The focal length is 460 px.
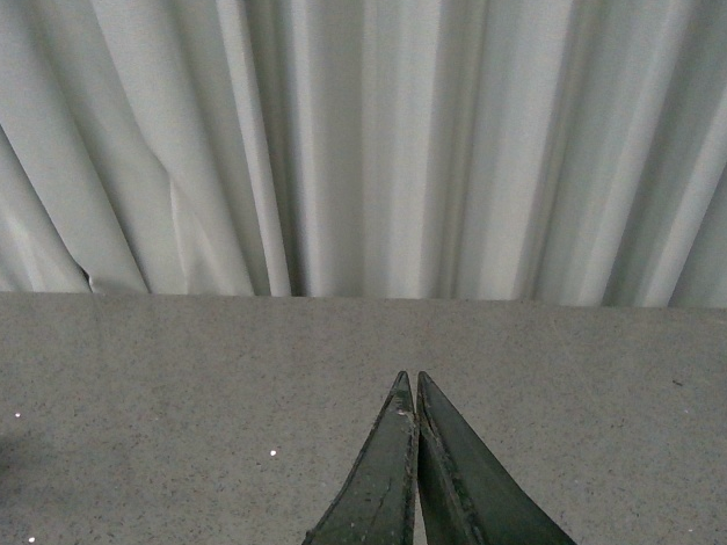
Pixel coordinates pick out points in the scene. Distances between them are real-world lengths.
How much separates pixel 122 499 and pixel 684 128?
28.54 inches

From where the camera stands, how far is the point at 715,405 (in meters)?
0.483

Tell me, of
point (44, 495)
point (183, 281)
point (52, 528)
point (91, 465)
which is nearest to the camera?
point (52, 528)

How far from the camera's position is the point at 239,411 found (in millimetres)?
474

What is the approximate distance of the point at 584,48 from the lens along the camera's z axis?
532 millimetres

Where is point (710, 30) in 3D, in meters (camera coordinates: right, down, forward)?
(0.380, -0.265, 0.508)

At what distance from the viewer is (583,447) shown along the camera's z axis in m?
0.435

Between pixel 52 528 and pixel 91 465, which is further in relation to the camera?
pixel 91 465

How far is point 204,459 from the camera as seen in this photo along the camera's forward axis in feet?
1.382

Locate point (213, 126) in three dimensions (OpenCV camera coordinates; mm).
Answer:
(-182, -178, 564)

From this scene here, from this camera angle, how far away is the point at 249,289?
0.678 meters

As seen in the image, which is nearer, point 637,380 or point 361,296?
point 637,380

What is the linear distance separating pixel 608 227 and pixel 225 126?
50.7 centimetres

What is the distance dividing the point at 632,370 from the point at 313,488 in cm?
38.9

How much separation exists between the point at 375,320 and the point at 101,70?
444mm

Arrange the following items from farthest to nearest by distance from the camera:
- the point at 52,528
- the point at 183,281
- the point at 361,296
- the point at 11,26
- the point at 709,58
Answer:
the point at 361,296 > the point at 183,281 > the point at 709,58 > the point at 11,26 > the point at 52,528

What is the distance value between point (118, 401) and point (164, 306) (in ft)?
0.597

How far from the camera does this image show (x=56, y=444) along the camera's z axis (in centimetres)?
43.4

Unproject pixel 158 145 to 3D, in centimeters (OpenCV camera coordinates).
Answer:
(-24.0, -14.8, 53.8)

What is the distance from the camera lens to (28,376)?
51.7cm

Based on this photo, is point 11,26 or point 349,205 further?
point 349,205

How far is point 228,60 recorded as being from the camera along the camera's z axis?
19.72 inches

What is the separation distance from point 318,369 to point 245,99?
31.6 centimetres
